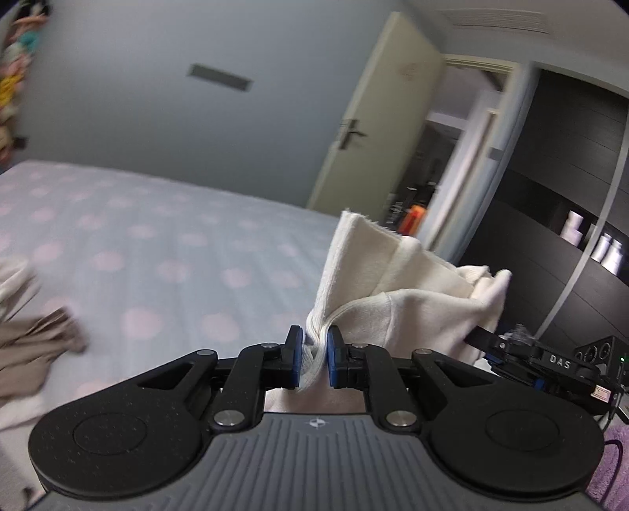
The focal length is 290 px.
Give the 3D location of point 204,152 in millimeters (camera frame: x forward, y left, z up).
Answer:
(1746, 732, 723)

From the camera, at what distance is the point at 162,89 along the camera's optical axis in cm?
140.3

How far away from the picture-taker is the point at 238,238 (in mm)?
874

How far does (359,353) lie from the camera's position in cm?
10.1

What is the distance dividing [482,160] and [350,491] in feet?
7.457

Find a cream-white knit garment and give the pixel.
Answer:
[397,291]

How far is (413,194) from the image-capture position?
4309mm

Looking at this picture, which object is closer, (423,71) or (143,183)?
(143,183)

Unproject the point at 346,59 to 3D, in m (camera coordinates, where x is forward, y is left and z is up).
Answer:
(1.754, -0.231, 1.481)

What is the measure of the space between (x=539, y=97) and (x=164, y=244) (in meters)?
2.475

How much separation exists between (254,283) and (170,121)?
1.482m

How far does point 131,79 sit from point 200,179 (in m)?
0.862

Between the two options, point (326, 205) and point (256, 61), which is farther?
point (326, 205)

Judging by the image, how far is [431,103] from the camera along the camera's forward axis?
2220mm

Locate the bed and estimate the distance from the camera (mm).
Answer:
(165,252), 642 mm

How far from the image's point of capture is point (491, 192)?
1771mm

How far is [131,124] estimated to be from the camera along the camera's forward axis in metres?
1.418

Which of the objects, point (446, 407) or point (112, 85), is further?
point (112, 85)

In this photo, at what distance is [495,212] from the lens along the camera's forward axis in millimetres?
1756

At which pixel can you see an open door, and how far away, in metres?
(377, 130), 2.114 metres
